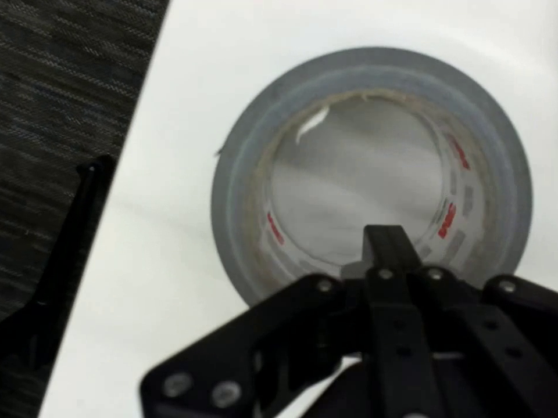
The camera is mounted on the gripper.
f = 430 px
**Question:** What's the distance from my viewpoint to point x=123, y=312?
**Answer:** Approximately 21.4 centimetres.

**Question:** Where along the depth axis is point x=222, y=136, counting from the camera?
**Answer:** Approximately 19.0 centimetres.

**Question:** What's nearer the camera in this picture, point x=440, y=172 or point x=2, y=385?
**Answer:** Point x=440, y=172.

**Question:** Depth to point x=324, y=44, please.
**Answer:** Approximately 17.6 centimetres.

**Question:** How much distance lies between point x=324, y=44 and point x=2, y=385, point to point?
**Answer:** Approximately 130.2 centimetres.

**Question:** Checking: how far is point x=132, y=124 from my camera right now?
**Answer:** Approximately 19.3 centimetres.

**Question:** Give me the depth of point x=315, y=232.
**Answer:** Approximately 19.7 centimetres.

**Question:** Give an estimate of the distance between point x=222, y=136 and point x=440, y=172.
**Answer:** Approximately 9.7 centimetres.

